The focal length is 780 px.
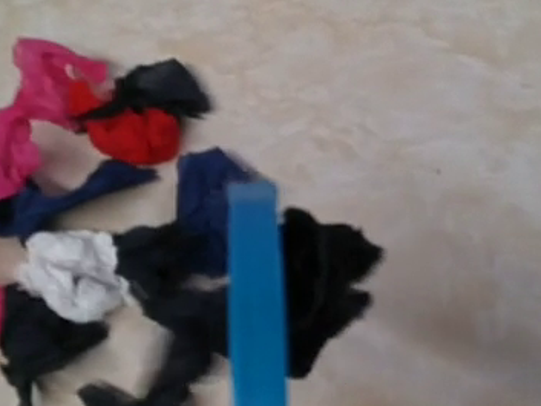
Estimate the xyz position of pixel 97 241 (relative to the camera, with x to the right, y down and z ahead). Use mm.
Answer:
(-74, 16, 330)

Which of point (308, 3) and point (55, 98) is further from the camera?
point (308, 3)

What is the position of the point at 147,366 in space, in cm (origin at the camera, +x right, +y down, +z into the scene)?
(-4.8, 6.5, 30.2)

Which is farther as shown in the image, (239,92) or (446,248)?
(239,92)

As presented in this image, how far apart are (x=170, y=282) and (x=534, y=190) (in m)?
0.16

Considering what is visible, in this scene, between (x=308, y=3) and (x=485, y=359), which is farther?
(x=308, y=3)

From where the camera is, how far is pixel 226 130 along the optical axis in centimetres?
36.5

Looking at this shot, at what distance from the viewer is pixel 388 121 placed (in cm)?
35.6

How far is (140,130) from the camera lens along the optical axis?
350 mm

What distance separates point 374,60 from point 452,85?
0.04 metres

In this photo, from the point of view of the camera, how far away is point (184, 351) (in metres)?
0.30

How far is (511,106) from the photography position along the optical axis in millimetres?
353

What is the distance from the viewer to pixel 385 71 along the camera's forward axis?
0.37 metres

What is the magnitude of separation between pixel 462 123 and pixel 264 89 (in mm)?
96

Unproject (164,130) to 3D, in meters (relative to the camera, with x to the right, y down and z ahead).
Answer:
(-0.048, -0.033, 0.351)

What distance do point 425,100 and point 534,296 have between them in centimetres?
10.9

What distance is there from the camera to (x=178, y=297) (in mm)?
304

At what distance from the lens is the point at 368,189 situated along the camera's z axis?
13.26 inches

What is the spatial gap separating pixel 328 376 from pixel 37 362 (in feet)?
0.36

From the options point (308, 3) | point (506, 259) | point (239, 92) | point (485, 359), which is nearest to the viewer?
point (485, 359)

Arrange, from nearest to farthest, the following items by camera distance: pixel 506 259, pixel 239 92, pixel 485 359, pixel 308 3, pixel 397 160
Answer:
1. pixel 485 359
2. pixel 506 259
3. pixel 397 160
4. pixel 239 92
5. pixel 308 3

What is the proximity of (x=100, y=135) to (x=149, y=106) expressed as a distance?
2.7cm

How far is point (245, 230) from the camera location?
12.4 cm
